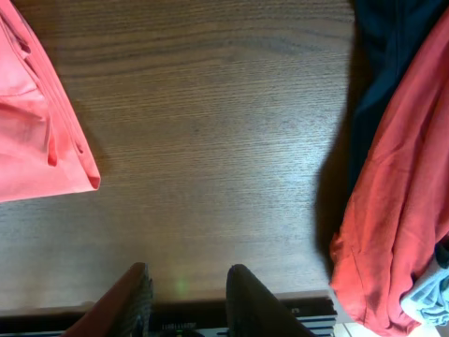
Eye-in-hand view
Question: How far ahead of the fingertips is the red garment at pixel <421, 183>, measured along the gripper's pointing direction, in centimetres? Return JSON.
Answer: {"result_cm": 13.2}

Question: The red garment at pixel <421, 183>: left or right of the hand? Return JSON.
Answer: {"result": "right"}

